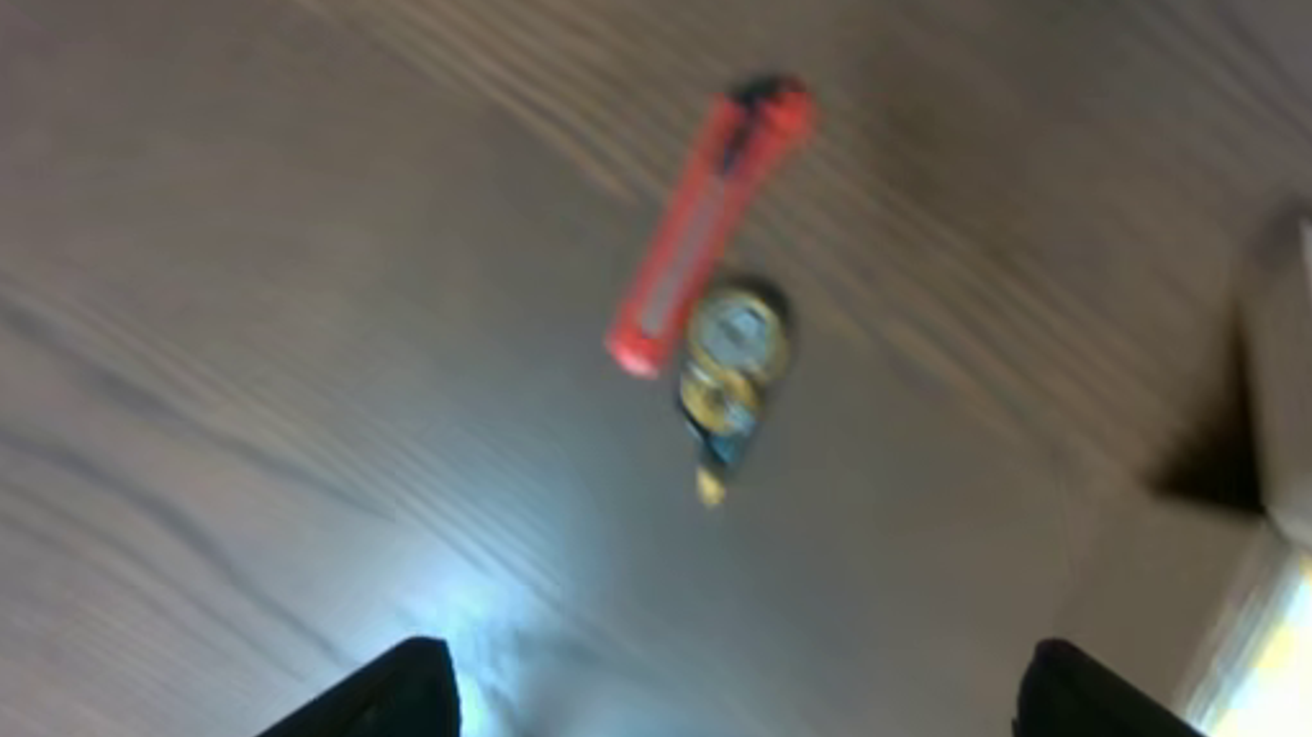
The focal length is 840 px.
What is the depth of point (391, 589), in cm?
39.2
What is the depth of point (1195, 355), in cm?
39.5
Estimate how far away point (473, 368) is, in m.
0.389
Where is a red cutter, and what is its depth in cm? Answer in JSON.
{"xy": [761, 119], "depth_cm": 37.9}
